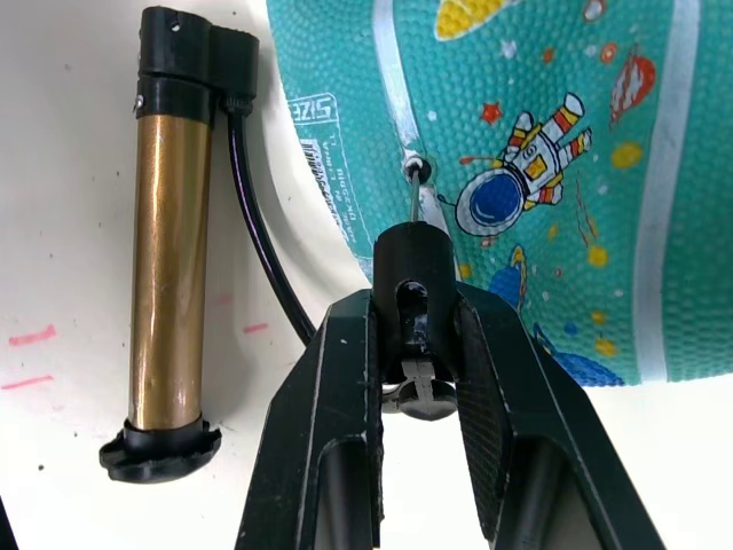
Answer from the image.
Q: Give me the depth of the spot at (40, 369). I need it in centimeters. Answer in a sentence.
A: Its depth is about 21 centimetres.
Q: Measure the spot at (527, 407) to the spot at (285, 411), straight line. I need it in centimeters. Answer in a sentence.
A: I get 3 centimetres.
Q: Has the spot at (202, 244) got more than 9.4 centimetres of space between it and the camera? Return a boolean.
A: True
Q: How much distance separates the camera from the spot at (527, 407), in centimeters? Tell me briefly.
A: About 6 centimetres from the camera.
Q: In this image, which is closer: the spot at (411, 183) or the spot at (651, 180)? Answer in a sentence.
A: Pretty sure it's the spot at (651, 180).
